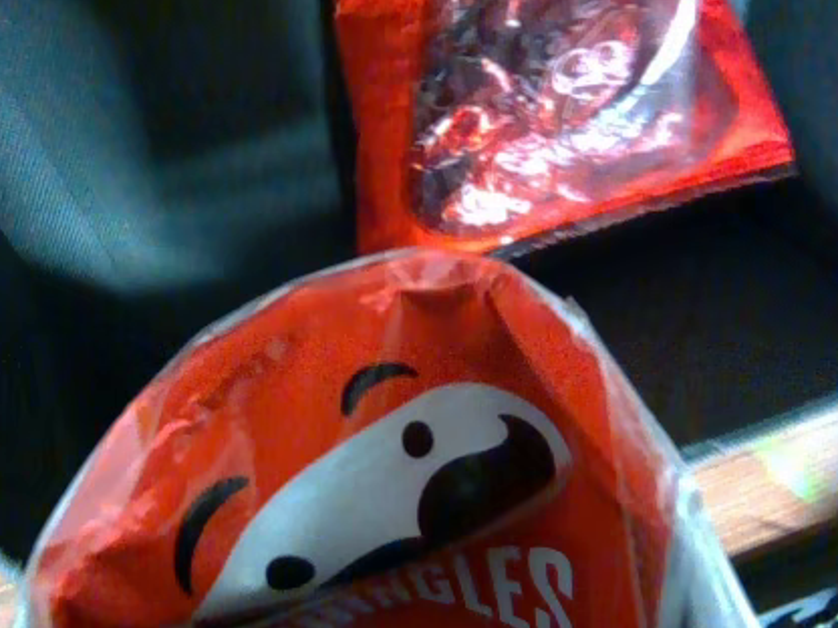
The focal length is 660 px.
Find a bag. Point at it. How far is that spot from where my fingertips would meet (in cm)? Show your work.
Where the fingertips would meet: pixel (349, 549), depth ≈ 9.5 cm
Bag: pixel (561, 97), depth ≈ 11.4 cm
Ahead = object depth - fingertip depth = 11.4 - 9.5 = 1.9 cm
Right of the fingertips ≈ 3.7 cm
Down from the fingertips ≈ -7.2 cm
Straight-line distance = √(ahead² + right² + down²) = √(1.9² + 3.7² + (-7.2)²) = 8.3 cm
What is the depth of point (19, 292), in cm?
14.7
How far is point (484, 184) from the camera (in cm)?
13.0
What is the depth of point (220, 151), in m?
0.152
